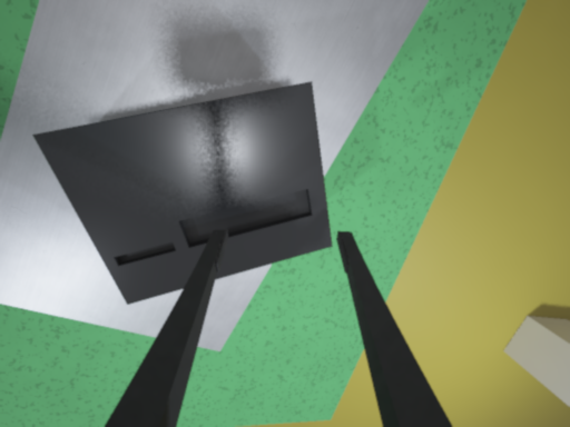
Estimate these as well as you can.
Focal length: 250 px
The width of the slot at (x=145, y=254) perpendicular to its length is 7 mm.
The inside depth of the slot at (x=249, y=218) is 7 mm.
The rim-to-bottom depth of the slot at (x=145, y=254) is 5 mm.
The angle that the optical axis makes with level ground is 65°.
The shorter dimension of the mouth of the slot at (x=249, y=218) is 20 mm.
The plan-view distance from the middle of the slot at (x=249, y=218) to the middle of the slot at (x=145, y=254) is 71 mm.
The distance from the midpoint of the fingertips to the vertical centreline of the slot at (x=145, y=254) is 88 mm.
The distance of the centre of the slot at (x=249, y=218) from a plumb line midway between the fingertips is 19 mm.
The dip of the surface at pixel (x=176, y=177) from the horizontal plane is 0°.
